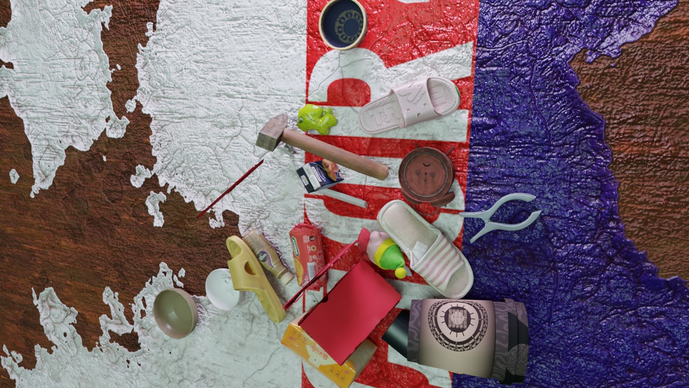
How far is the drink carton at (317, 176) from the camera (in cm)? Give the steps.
Opposite edges: (304, 186), (337, 169)
Actual span ≈ 8.8 cm
Span in pixels = sqrt((337 - 304)^2 + (186 - 169)^2) = 37 px
Focal length ≈ 490 px
Distance from the camera = focal length * actual span / span in pixels = 490 * 8.8 / 37 = 116.5 cm
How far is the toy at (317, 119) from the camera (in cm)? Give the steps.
Opposite edges: (297, 121), (337, 121)
Actual span ≈ 9.6 cm
Span in pixels = 337 - 297 = 40 px
Distance from the camera = focal length * actual span / span in pixels = 490 * 9.6 / 40 = 117.6 cm
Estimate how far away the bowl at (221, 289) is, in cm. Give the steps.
Opposite edges: (223, 268), (223, 310)
Actual span ≈ 11.6 cm
Span in pixels = 310 - 268 = 42 px
Distance from the camera = focal length * actual span / span in pixels = 490 * 11.6 / 42 = 135.3 cm
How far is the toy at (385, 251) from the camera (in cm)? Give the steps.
Opposite edges: (368, 235), (411, 275)
Actual span ≈ 13.4 cm
Span in pixels = sqrt((411 - 368)^2 + (275 - 235)^2) = 59 px
Distance from the camera = focal length * actual span / span in pixels = 490 * 13.4 / 59 = 111.3 cm
